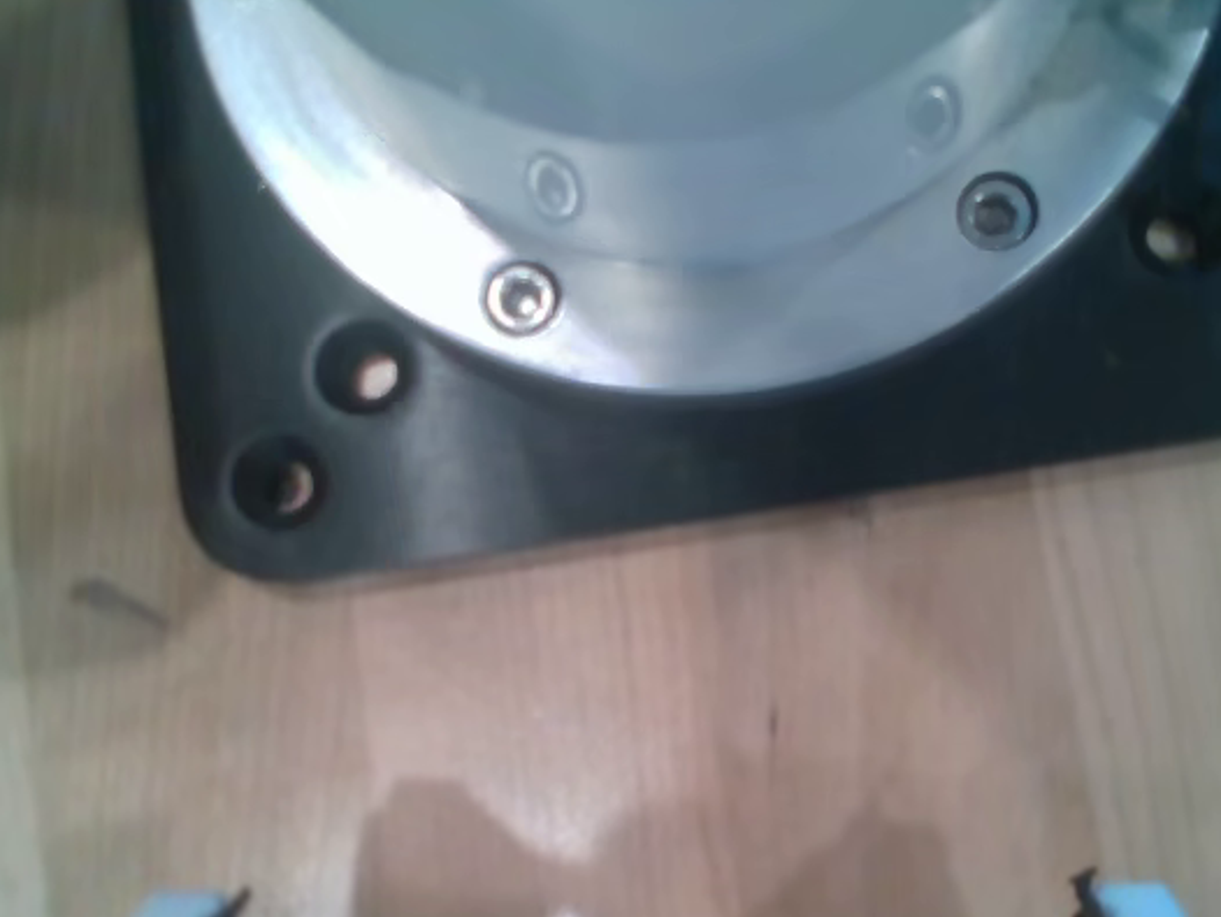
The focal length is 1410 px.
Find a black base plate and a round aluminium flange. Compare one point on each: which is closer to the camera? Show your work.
Black base plate: pixel (1108, 356), depth ≈ 16.5 cm
Round aluminium flange: pixel (746, 170), depth ≈ 10.9 cm
Comparison: 10.9 < 16.5
Closer to the camera: round aluminium flange
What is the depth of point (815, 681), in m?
0.169
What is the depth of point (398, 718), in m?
0.174
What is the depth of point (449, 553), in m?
0.171
